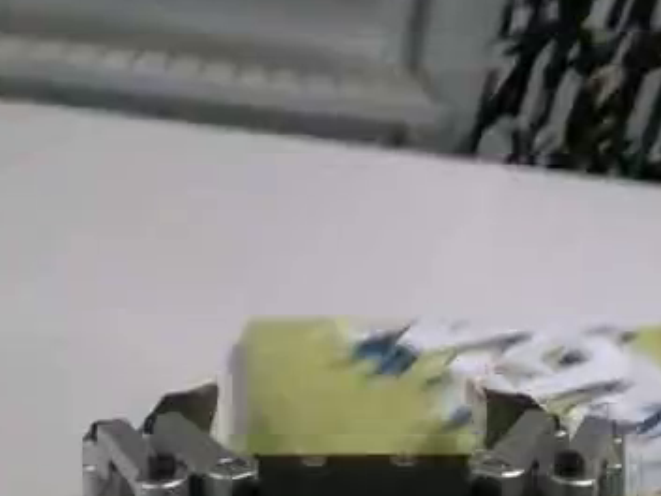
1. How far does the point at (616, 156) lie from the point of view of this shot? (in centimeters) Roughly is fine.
about 127 cm
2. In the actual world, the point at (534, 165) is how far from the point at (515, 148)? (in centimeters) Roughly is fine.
about 6 cm
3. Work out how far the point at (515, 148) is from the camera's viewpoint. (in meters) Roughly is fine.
about 1.22 m
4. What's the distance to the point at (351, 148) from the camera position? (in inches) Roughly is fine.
about 23 in
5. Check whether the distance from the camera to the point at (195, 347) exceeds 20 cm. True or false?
true
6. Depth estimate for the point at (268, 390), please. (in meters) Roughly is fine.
about 0.26 m
